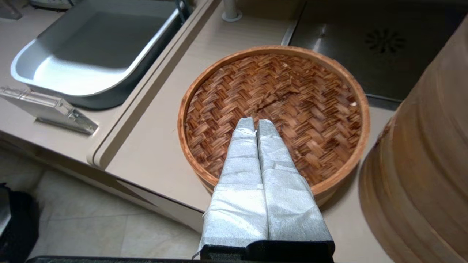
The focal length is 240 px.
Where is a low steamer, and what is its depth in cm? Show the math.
Location: (310, 95)
Endpoints: (178, 110), (369, 135)
Size in pixels = sqrt((369 - 178)^2 + (135 - 110)^2) = 193 px
Actual size ≈ 26.8 cm
Depth = focal length * actual size / size in pixels = 240 * 26.8 / 193 = 33.3 cm
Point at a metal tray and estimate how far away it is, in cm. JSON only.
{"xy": [91, 54], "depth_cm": 65.5}
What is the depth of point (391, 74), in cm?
47.1
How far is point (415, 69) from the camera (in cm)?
46.4
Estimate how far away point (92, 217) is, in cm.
147.0
